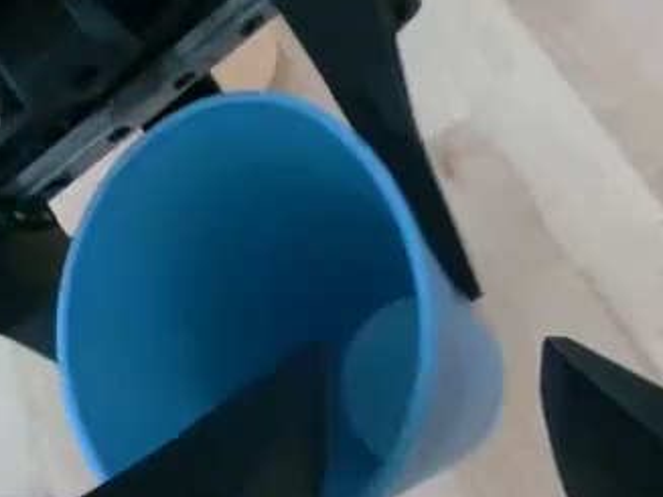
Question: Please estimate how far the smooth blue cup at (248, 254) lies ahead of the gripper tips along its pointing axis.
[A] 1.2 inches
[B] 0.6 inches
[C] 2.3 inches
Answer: C

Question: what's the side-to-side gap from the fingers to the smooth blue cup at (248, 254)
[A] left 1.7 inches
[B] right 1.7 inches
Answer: A

